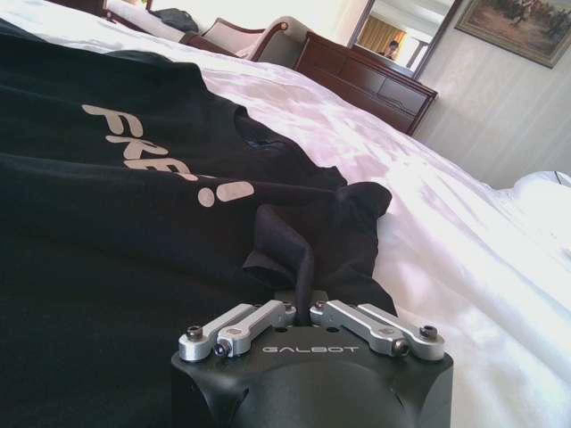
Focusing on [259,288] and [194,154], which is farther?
[194,154]

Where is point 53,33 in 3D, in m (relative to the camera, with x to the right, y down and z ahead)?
(-0.295, -0.236, 0.445)

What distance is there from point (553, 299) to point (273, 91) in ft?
2.12

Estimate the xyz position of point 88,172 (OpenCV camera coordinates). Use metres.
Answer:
(-0.113, -0.026, 0.203)

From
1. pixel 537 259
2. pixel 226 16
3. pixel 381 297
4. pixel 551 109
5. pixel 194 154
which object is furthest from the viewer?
pixel 226 16

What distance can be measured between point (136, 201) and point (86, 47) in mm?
351

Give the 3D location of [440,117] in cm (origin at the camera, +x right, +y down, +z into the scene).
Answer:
(138.7, -87.2, 305.0)

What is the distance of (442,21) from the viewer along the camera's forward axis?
2.82 metres

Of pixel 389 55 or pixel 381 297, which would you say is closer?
pixel 381 297

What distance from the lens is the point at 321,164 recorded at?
0.47m

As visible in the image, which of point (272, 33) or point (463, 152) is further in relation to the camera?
point (463, 152)

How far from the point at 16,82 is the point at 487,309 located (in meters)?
0.47

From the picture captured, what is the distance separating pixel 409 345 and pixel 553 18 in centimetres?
348.5

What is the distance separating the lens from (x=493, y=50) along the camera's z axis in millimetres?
2776

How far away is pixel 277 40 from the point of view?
2796mm

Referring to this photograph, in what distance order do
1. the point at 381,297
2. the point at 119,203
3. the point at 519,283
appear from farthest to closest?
the point at 519,283, the point at 381,297, the point at 119,203

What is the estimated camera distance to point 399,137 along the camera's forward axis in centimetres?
110.4

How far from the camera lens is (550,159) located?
280.0 centimetres

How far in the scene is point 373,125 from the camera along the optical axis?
42.39 inches

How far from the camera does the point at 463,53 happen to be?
286.4 centimetres

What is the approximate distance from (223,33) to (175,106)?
363.1 centimetres

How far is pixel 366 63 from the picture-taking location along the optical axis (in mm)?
2745

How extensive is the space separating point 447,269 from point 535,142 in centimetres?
317.3
